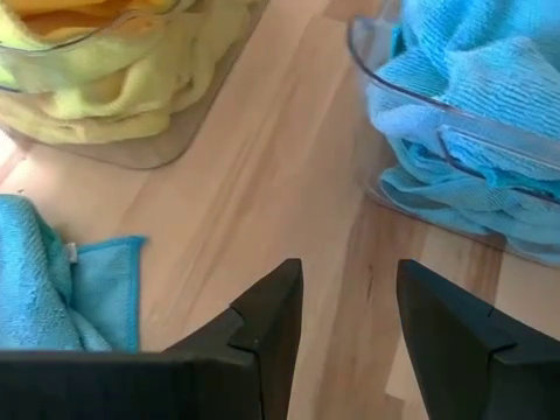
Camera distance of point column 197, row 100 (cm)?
28 cm.
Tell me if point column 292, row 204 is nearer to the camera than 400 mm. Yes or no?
Yes.
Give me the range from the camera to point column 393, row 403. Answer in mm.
181 mm.
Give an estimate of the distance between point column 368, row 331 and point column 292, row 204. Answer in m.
0.09 m.
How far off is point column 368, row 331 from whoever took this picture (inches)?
8 in.
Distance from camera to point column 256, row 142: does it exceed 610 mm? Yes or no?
No.
